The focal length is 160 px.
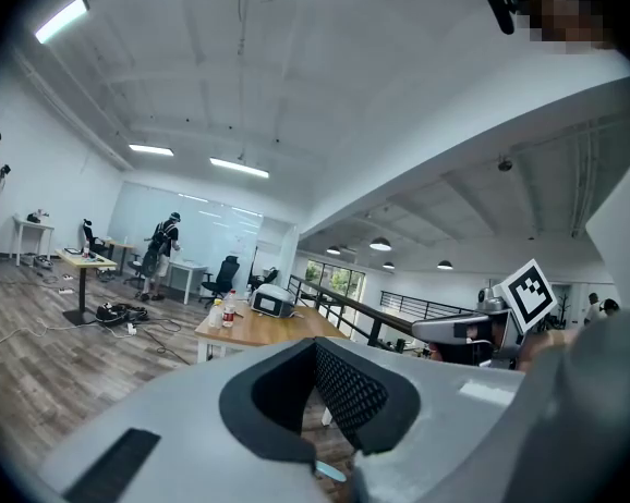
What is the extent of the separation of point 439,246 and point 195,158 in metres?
9.04

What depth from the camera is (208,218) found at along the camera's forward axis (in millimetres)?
3780

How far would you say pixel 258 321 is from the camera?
1.12m

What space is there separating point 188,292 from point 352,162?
3.80 meters

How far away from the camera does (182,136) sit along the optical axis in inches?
114.34

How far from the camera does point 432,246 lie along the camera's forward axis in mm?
6172

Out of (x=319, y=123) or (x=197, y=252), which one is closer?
(x=319, y=123)

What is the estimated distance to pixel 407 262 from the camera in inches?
283.22

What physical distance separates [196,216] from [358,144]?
13.256ft

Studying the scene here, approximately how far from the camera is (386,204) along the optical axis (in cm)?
438.9

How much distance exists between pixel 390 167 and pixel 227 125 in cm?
355.4

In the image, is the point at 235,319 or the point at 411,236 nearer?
the point at 235,319

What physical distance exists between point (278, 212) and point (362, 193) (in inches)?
116.97

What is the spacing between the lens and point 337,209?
8.122 feet

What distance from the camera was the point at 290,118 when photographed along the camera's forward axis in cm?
256.4

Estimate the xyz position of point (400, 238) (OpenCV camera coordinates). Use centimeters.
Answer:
(364.3, -54.2, 654.3)

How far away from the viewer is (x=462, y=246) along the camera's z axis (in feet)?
16.33

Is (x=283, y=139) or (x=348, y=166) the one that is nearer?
(x=348, y=166)

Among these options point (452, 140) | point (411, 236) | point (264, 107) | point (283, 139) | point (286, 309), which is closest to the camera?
point (452, 140)

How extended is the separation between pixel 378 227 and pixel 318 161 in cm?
317.4

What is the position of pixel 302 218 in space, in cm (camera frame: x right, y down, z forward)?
(-35.1, -93.2, 453.4)

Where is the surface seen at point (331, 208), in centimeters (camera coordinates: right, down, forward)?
(28.5, -72.9, 272.0)

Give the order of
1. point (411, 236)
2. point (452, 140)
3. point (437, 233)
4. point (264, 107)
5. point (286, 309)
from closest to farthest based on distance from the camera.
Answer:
point (452, 140)
point (286, 309)
point (264, 107)
point (437, 233)
point (411, 236)
